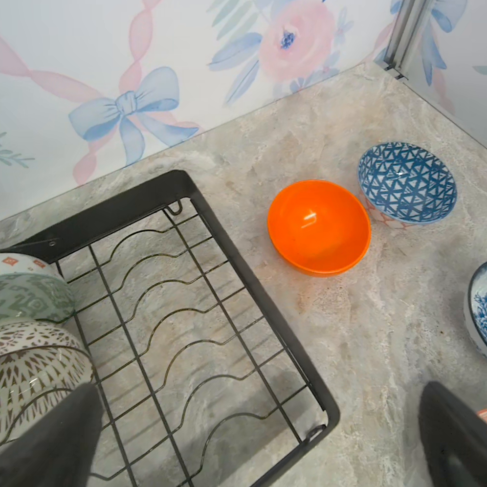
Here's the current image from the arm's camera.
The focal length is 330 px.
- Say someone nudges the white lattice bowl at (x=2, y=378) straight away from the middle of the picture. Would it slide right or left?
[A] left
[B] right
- [A]
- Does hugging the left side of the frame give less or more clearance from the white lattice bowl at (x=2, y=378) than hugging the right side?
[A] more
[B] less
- [B]
